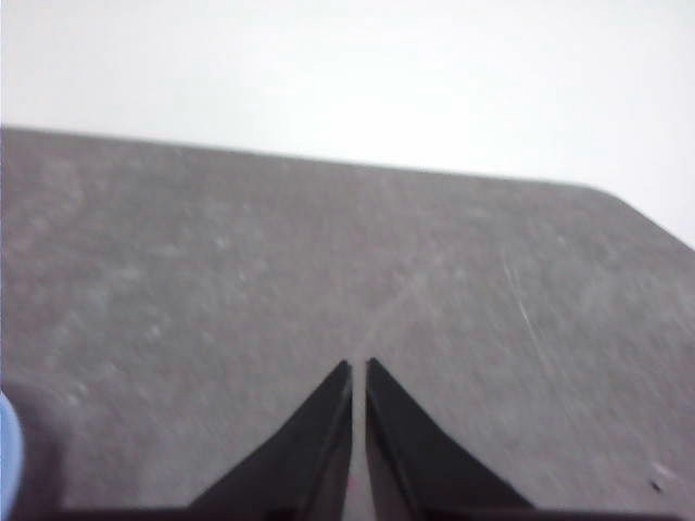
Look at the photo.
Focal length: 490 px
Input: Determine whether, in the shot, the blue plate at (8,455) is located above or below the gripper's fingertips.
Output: below
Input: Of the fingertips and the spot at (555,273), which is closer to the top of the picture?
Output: the spot at (555,273)
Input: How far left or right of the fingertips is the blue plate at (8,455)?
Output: left: 155 mm
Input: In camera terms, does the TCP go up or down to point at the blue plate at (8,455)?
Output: down
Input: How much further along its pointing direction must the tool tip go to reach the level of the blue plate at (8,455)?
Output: approximately 66 mm
